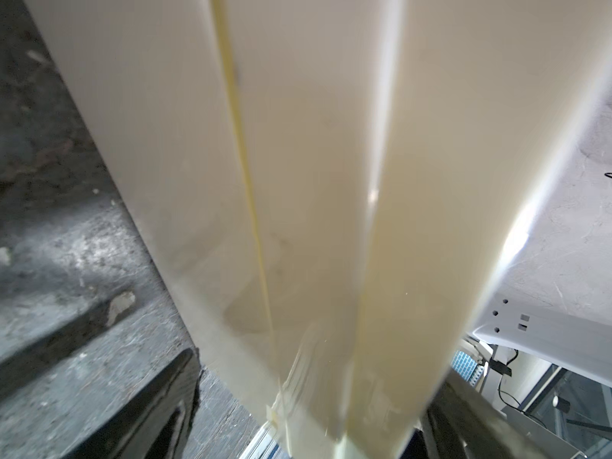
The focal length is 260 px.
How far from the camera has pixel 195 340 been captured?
0.128 m

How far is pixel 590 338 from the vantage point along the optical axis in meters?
0.265

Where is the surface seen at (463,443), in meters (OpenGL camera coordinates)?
(0.038, -0.048, -0.064)

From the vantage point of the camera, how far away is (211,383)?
0.512 feet

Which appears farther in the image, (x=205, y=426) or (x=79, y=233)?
(x=205, y=426)

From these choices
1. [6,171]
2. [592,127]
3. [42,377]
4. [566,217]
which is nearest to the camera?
[6,171]

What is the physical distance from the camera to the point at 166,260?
0.094 meters

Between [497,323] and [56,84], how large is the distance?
41.3 centimetres

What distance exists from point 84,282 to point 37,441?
0.176ft

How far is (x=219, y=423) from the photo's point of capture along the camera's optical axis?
177 mm

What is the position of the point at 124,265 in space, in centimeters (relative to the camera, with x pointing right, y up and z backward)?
(-6.6, -1.2, -9.4)

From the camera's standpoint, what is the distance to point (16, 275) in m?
0.071

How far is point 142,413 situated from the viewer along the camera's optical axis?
2.81 inches

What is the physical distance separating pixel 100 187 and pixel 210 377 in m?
0.119

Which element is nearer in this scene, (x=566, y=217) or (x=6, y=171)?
(x=6, y=171)

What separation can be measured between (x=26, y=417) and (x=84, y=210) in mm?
65

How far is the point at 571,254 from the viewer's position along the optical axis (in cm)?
55.8

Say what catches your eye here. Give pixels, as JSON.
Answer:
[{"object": "box", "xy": [316, 198]}]
